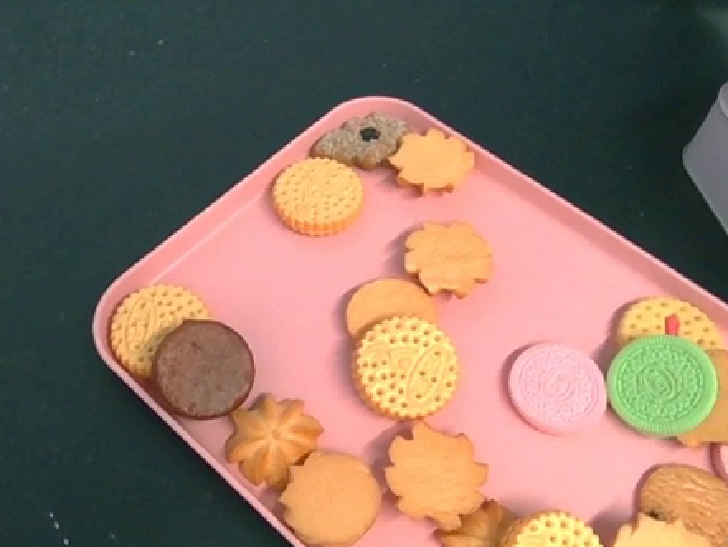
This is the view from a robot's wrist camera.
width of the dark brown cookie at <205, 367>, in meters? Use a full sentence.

To grasp the dark brown cookie at <205, 367>, the gripper must open about 0.044m.

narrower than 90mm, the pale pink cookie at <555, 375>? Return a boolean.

True

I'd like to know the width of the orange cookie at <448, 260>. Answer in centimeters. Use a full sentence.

Width-wise, the orange cookie at <448, 260> comes in at 4.1cm.

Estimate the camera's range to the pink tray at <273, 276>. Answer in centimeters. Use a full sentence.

From the lens, the pink tray at <273, 276> is about 36.0cm away.

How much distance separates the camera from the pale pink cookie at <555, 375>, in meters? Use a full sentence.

The camera sees the pale pink cookie at <555, 375> at a depth of 0.324m.

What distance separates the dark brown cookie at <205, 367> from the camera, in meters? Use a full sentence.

From where the picture was taken, the dark brown cookie at <205, 367> is about 0.312m away.

